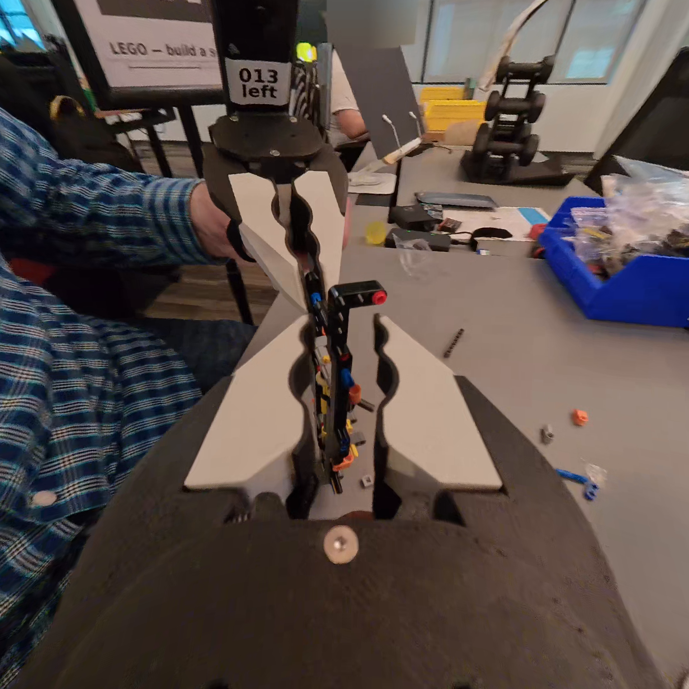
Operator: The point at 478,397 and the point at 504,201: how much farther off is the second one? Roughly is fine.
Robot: around 29 inches
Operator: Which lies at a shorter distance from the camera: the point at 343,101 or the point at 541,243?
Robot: the point at 541,243
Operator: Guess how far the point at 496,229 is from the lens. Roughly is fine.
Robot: around 24 inches
